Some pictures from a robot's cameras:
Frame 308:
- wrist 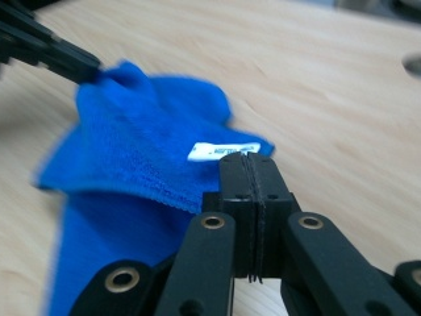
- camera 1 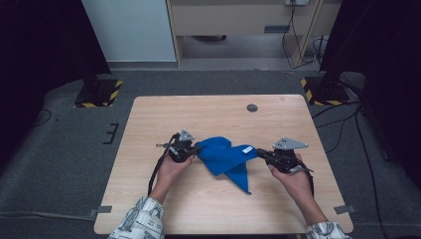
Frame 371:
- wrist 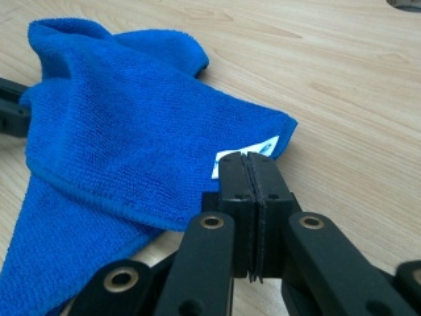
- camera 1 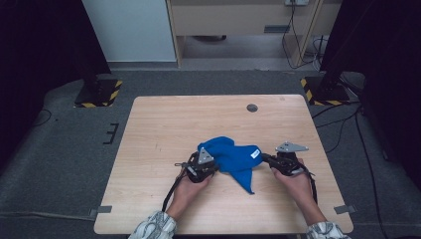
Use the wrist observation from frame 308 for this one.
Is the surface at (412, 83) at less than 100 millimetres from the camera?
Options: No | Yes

No

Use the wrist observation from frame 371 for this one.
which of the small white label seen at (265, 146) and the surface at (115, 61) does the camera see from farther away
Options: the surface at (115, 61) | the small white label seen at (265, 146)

the surface at (115, 61)

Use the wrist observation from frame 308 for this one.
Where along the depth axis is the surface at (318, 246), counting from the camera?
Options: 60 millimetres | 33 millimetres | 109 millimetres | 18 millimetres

60 millimetres

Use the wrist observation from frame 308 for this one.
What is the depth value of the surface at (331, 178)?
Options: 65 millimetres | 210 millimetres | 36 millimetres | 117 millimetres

210 millimetres

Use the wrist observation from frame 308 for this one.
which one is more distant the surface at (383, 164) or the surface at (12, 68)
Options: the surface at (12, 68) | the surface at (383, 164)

the surface at (12, 68)

